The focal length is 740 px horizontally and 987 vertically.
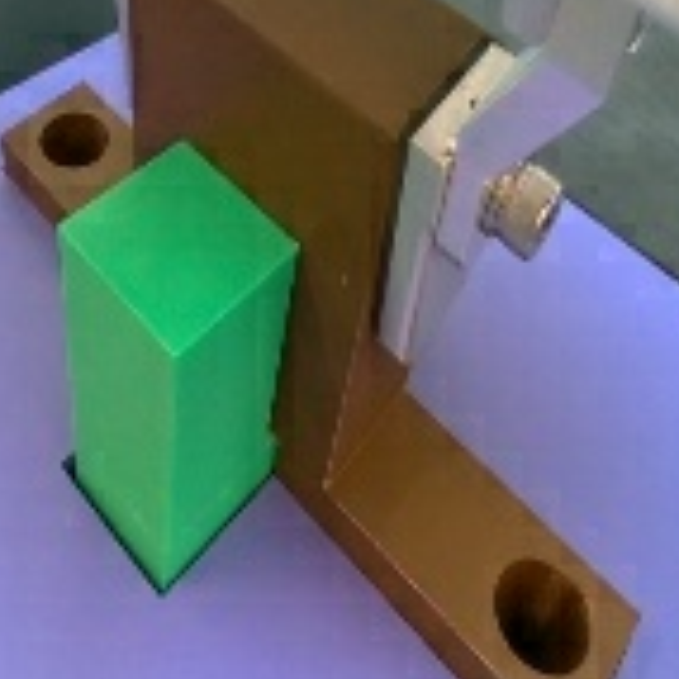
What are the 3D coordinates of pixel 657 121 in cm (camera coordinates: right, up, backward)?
(13.1, 6.9, -32.7)

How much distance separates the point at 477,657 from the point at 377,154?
3.15 inches

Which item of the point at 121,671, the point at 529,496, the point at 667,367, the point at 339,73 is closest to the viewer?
the point at 339,73

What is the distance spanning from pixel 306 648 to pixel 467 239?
0.072 m

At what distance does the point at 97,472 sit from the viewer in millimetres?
152

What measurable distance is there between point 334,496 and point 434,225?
62 mm

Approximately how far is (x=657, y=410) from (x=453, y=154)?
0.409ft

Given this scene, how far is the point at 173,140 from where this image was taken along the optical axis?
0.144 meters

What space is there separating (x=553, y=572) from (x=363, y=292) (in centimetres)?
6.9

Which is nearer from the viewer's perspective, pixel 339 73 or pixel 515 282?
pixel 339 73

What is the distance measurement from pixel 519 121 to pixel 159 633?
0.323 feet

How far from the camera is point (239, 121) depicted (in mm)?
128

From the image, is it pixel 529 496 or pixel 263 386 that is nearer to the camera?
pixel 263 386

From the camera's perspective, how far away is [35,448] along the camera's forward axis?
160 millimetres

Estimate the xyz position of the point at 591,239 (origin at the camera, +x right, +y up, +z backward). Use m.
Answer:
(0.078, 0.023, -0.243)

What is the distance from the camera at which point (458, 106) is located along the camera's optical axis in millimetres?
117

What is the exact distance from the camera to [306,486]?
163mm

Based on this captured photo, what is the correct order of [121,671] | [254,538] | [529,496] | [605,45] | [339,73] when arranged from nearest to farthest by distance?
[605,45] < [339,73] < [121,671] < [254,538] < [529,496]

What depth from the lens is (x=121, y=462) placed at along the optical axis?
0.142 m

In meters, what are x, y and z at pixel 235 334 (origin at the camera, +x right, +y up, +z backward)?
(-0.018, 0.001, -0.128)

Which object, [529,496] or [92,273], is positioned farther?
[529,496]

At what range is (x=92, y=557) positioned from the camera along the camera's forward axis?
0.149m

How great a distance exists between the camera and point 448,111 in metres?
0.116
